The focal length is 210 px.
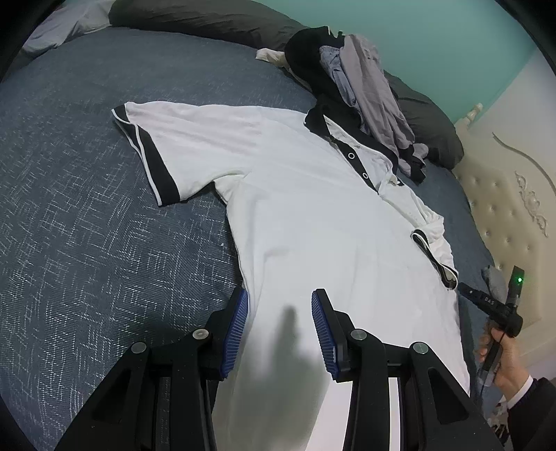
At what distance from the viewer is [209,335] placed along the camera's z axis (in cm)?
7.6

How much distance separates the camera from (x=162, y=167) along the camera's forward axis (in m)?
0.15

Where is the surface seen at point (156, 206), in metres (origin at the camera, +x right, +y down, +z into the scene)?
(-0.094, -0.021, 0.145)

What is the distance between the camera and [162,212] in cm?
14.5

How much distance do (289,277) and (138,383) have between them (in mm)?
134

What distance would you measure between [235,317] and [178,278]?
6.2 cm

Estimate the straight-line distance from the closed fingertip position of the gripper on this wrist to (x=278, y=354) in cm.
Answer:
5.0

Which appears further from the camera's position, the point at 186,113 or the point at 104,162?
the point at 186,113

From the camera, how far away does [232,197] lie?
17.3 cm

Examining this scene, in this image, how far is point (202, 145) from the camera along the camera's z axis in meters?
0.19

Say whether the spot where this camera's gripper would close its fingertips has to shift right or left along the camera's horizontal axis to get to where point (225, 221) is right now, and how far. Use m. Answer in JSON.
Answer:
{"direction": "left", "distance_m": 0.043}

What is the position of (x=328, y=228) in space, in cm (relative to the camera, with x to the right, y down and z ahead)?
(5.2, -0.6, 21.4)

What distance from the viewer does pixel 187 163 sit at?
16.7 centimetres

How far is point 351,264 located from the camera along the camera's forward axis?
8.05 inches

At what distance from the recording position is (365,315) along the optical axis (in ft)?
0.60

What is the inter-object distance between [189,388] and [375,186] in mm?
367

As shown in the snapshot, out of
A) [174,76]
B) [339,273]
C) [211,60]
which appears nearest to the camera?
[339,273]

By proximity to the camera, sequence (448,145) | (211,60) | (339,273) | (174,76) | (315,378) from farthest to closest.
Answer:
(448,145) > (211,60) > (174,76) > (339,273) > (315,378)

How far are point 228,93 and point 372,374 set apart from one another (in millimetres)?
381

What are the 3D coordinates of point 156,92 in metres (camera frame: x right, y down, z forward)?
(-0.175, -0.205, 0.219)

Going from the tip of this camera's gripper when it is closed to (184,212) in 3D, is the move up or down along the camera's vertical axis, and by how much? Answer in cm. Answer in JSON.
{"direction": "up", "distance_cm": 5.1}

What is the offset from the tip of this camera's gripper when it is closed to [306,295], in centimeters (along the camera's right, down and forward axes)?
(2.3, 1.4, 3.5)

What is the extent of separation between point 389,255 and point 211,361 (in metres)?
0.25

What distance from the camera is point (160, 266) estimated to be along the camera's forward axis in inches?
5.04

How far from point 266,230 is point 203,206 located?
0.183 feet

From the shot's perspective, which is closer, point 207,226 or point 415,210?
point 207,226
